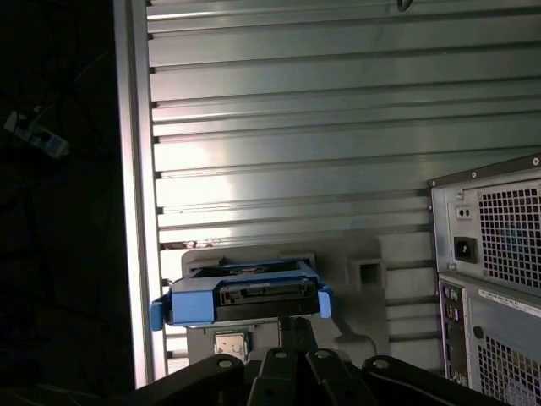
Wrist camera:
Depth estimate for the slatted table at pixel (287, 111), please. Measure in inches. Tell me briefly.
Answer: Measured from the camera, the slatted table at pixel (287, 111) is 14.8 inches away.
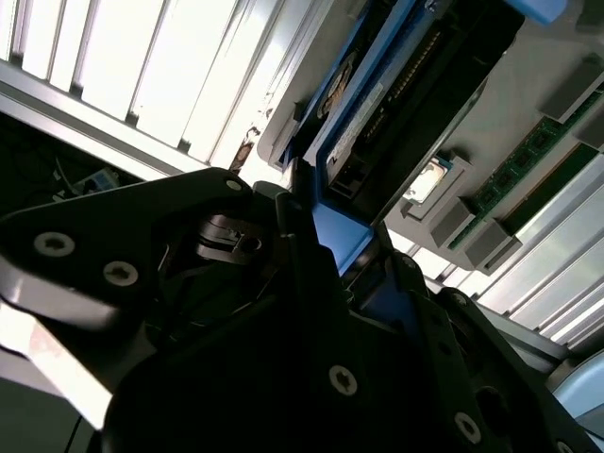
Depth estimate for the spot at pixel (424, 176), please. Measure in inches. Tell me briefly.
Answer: Measured from the camera, the spot at pixel (424, 176) is 10.1 inches away.
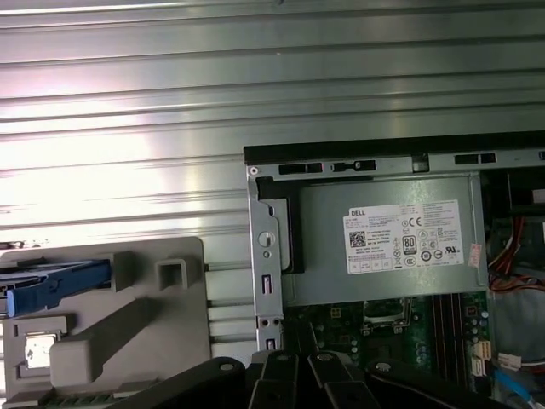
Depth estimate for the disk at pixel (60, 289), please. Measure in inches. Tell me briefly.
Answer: Measured from the camera, the disk at pixel (60, 289) is 9.7 inches away.
